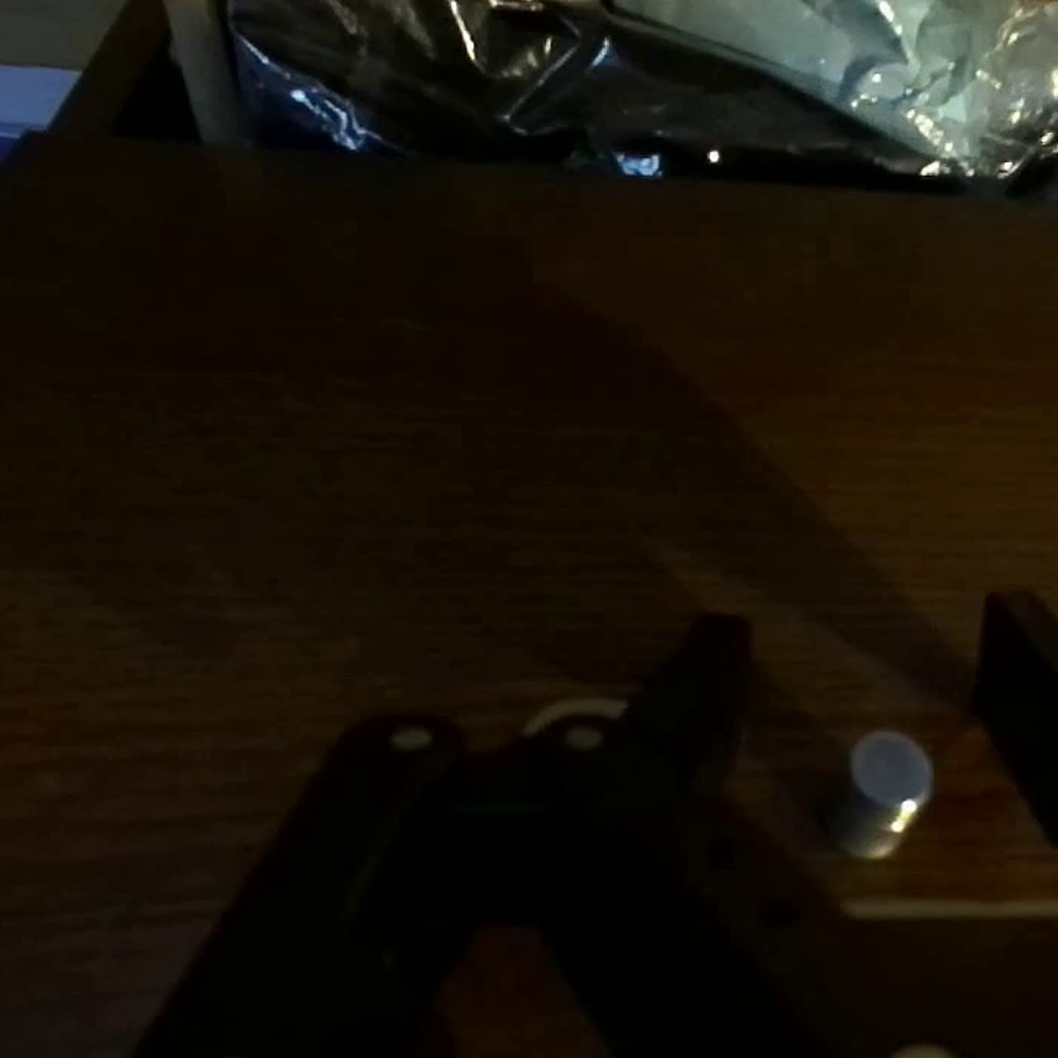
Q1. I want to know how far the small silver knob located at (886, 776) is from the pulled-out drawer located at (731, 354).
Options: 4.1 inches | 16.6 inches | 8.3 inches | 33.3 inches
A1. 4.1 inches

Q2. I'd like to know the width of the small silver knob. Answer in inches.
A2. 0.4 inches

